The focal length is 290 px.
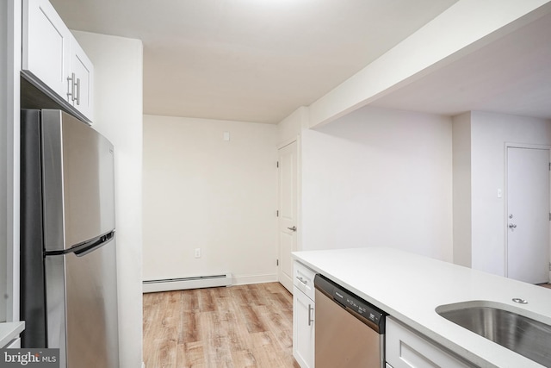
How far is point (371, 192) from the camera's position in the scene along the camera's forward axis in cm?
375

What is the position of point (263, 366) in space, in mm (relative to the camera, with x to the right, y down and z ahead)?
(-89, 1397, 2215)

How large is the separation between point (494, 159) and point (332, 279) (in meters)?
3.57

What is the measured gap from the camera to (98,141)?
1466mm

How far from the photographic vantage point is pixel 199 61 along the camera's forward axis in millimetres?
2316

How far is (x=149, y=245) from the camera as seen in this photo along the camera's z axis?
12.8 feet

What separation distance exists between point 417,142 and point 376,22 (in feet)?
8.50

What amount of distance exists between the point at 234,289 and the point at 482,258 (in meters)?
3.33

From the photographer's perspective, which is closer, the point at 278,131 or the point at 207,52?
the point at 207,52

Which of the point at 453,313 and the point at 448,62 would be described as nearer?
the point at 453,313

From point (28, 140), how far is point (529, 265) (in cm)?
552

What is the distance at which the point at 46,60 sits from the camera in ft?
3.89

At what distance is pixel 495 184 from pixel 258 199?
326 cm

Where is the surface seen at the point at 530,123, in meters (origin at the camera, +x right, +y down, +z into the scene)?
(3.61, -0.85, 4.09)

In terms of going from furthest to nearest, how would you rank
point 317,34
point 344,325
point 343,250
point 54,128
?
point 343,250
point 317,34
point 344,325
point 54,128

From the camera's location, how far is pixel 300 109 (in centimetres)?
355

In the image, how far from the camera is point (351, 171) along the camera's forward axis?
3.67 meters

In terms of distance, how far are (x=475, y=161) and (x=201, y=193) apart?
374cm

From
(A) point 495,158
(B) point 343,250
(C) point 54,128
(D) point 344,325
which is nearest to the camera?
(C) point 54,128

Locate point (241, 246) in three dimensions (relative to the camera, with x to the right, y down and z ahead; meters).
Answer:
(-0.50, 0.92, 4.29)

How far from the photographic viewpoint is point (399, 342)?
1159 millimetres

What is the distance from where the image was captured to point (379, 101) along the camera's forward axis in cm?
348

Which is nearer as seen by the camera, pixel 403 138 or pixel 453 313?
pixel 453 313
